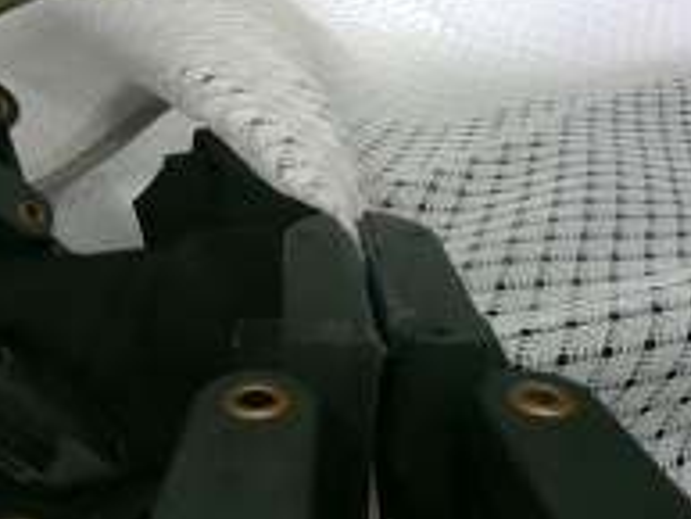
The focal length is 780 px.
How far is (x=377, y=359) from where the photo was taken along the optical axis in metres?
0.080

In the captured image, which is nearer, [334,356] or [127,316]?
[334,356]

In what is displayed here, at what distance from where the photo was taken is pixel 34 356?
13.5 cm

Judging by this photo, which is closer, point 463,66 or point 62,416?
point 62,416

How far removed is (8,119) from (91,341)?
51 mm

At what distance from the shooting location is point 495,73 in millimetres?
300

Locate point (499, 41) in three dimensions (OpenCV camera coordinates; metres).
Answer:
(0.060, -0.087, 0.310)

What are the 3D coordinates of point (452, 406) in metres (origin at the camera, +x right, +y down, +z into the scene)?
(0.011, 0.015, 0.081)

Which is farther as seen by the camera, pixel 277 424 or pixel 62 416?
pixel 62 416

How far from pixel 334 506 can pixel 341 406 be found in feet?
0.033

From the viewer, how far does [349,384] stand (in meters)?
0.079

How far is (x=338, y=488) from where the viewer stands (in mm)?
79

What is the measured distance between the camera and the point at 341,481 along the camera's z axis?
80mm

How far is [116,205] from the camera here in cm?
24.0

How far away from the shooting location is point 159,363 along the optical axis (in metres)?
0.129

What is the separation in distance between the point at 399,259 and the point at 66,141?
0.483ft

